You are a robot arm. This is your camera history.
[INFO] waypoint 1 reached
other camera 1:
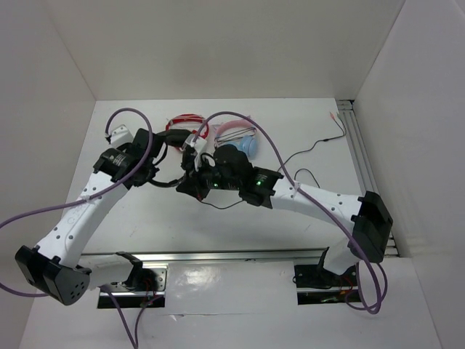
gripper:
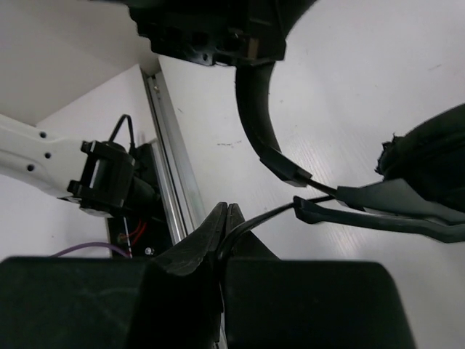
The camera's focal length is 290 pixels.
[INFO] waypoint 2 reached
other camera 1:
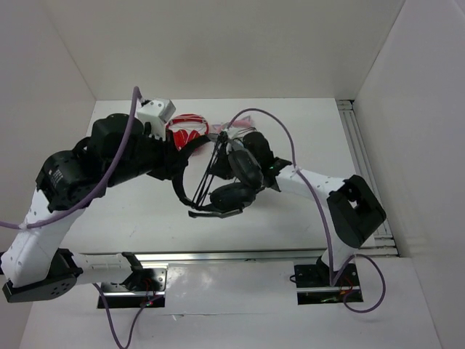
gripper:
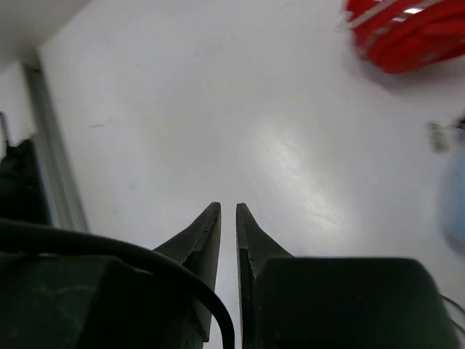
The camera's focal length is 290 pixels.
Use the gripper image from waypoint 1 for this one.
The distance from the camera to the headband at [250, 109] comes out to 19.0 cm.
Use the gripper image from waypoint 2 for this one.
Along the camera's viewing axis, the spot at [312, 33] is 33.9 cm out.
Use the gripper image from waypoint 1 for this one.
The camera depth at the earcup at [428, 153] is 12.9 cm.
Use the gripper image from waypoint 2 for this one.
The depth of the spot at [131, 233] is 34.8 cm.
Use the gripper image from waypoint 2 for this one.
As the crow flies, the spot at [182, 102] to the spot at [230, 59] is 8.4 cm.
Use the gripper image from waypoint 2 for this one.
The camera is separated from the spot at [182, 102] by 38.0 cm.
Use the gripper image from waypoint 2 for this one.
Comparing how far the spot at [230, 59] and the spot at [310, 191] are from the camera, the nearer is the spot at [310, 191].
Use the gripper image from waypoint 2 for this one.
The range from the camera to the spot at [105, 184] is 38.7 cm.
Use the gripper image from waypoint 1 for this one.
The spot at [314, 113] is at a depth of 41.7 cm.
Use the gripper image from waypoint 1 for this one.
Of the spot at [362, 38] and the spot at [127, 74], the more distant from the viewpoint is the spot at [127, 74].
